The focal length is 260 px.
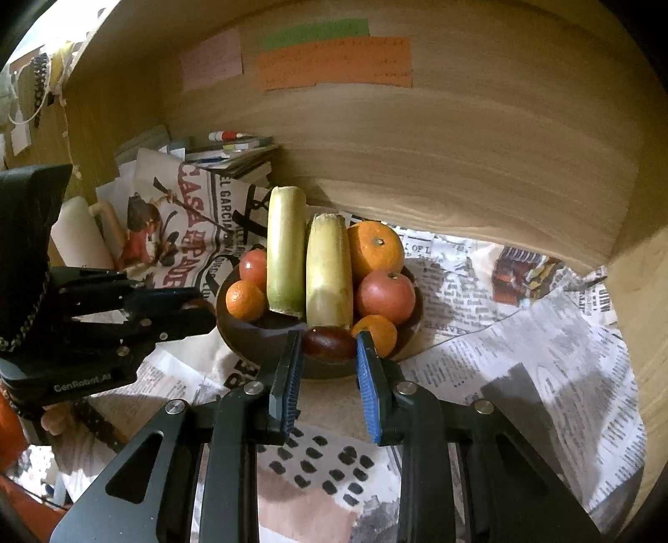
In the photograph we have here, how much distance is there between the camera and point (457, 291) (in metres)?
0.267

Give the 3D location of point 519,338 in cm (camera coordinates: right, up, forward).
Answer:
(19.5, -6.2, 20.3)

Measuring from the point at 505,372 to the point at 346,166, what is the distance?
29.8cm

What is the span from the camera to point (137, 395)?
0.168 meters

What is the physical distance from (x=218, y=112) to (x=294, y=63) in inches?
6.37

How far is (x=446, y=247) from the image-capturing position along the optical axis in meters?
0.307

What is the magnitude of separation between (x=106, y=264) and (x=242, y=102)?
340 mm

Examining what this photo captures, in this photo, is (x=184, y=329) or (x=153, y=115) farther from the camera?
(x=153, y=115)

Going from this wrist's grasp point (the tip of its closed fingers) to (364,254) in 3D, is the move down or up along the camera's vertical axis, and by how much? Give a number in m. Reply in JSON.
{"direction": "up", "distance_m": 0.057}

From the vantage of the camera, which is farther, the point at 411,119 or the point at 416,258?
the point at 416,258

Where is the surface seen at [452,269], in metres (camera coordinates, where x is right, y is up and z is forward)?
(0.157, 0.010, 0.295)

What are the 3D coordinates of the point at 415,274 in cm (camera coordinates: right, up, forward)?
(10.5, 0.3, 29.4)

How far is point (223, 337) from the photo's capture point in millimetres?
192

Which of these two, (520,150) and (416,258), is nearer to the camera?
(520,150)

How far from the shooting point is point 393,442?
6.2 cm

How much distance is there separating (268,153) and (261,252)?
17.7cm

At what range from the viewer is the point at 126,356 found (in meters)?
0.088

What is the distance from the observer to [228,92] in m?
0.302

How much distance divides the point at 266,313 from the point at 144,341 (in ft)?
0.416

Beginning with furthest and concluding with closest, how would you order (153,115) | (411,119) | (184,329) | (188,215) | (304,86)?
1. (153,115)
2. (188,215)
3. (304,86)
4. (411,119)
5. (184,329)

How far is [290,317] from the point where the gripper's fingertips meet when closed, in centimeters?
10.0

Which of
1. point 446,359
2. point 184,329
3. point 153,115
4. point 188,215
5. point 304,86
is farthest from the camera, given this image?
point 153,115

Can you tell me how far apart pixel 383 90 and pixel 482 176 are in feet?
0.492

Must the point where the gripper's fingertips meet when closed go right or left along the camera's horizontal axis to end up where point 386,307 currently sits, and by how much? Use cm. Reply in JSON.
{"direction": "right", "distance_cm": 4.5}

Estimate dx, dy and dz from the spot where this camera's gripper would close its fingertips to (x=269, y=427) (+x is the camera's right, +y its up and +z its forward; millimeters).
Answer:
(-17, -6, -67)

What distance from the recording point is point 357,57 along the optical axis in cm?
21.3

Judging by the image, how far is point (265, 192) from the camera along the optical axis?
0.974ft
